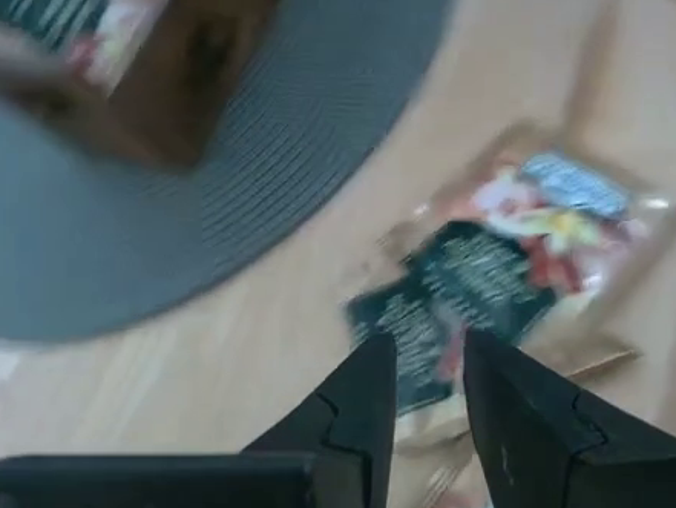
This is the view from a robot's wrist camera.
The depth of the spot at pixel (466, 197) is 16.0 centimetres.
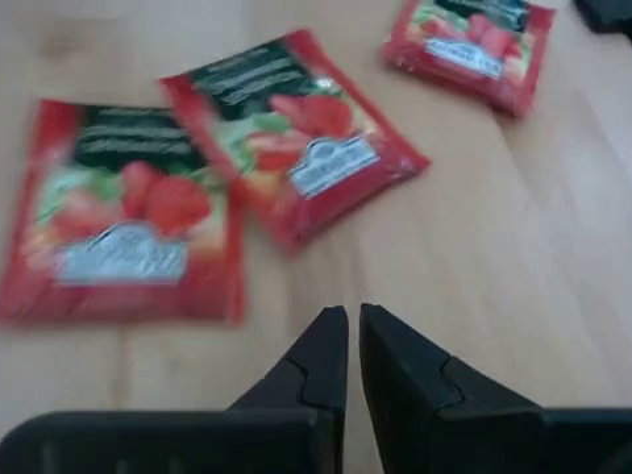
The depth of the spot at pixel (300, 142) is 14.7 centimetres.
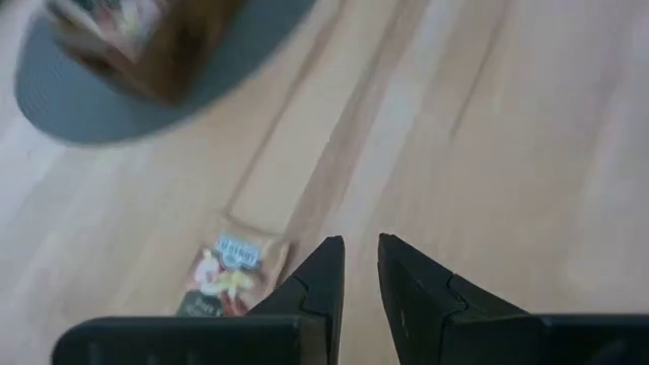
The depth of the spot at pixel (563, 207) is 16.7 centimetres.
